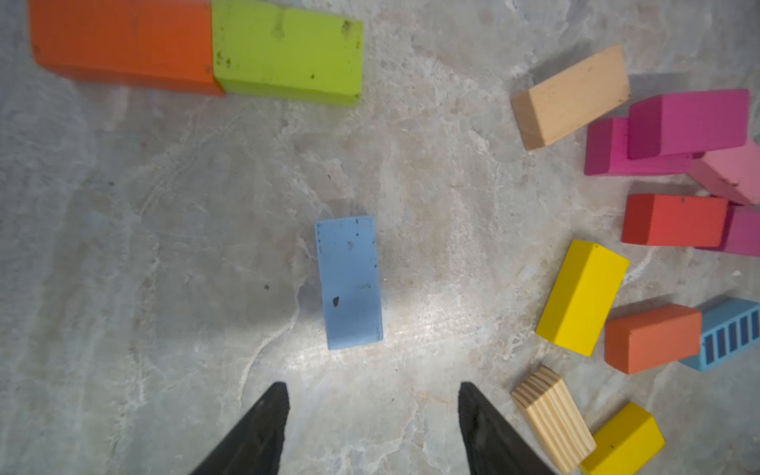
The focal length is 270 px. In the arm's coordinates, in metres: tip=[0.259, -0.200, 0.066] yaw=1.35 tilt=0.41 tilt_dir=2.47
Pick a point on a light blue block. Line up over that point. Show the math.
Light blue block: at (349, 284)
Where the gripper would land: (360, 341)
Offset right in the image ≈ -0.005 m
Offset up in the image ≈ 0.029 m
Image right, in the arm's axes = (cos(yaw), sin(yaw)) = (cos(1.35), sin(1.35)) = (0.219, 0.976)
Image up, in the arm's axes = (-sin(yaw), cos(yaw)) = (-0.976, 0.219)
Move = offset right * image right + offset up * image up = -0.005 * (0.219, 0.976) + 0.029 * (-0.976, 0.219) = (-0.029, 0.001) m
Goal = tip + move = (0.259, -0.200) + (-0.029, 0.001) = (0.230, -0.199) m
Length of the move = sqrt((-0.029)^2 + 0.001^2) = 0.029 m
Already lined up (within 0.02 m)? 0.029 >= 0.02, so no
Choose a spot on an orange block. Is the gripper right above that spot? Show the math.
Orange block: at (123, 40)
Where the gripper would land: (360, 341)
Offset right in the image ≈ -0.090 m
Offset up in the image ≈ 0.122 m
Image right, in the arm's axes = (cos(yaw), sin(yaw)) = (cos(1.35), sin(1.35)) = (0.219, 0.976)
Image up, in the arm's axes = (-sin(yaw), cos(yaw)) = (-0.976, 0.219)
Move = offset right * image right + offset up * image up = -0.090 * (0.219, 0.976) + 0.122 * (-0.976, 0.219) = (-0.139, -0.061) m
Goal = tip + move = (0.259, -0.200) + (-0.139, -0.061) = (0.120, -0.261) m
Length of the move = sqrt((-0.139)^2 + (-0.061)^2) = 0.152 m
Lined up (within 0.02 m)? 0.152 >= 0.02, so no
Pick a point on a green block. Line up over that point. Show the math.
Green block: at (287, 54)
Where the gripper would land: (360, 341)
Offset right in the image ≈ -0.030 m
Offset up in the image ≈ 0.123 m
Image right, in the arm's axes = (cos(yaw), sin(yaw)) = (cos(1.35), sin(1.35)) = (0.219, 0.976)
Image up, in the arm's axes = (-sin(yaw), cos(yaw)) = (-0.976, 0.219)
Move = offset right * image right + offset up * image up = -0.030 * (0.219, 0.976) + 0.123 * (-0.976, 0.219) = (-0.127, -0.002) m
Goal = tip + move = (0.259, -0.200) + (-0.127, -0.002) = (0.132, -0.202) m
Length of the move = sqrt((-0.127)^2 + (-0.002)^2) = 0.127 m
Already lined up (within 0.02 m)? 0.127 >= 0.02, so no
